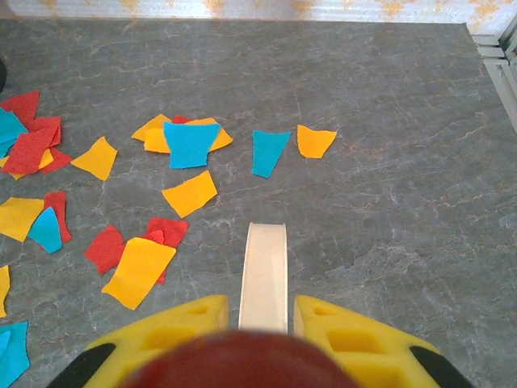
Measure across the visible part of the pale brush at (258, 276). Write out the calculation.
Physical size: about 2.2 cm
Edge pixels: (242, 276), (287, 278)
Size in pixels = sqrt((287 - 242)^2 + (278 - 276)^2) = 45 px
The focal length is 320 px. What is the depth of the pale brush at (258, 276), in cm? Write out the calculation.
Depth = focal length * physical size / size in pixels = 320 * 2.2 / 45 = 15.6 cm
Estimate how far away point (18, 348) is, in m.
0.280
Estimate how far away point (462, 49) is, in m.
0.475
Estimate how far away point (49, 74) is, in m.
0.466
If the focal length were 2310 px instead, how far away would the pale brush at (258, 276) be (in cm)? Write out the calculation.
Depth = focal length * physical size / size in pixels = 2310 * 2.2 / 45 = 112.9 cm
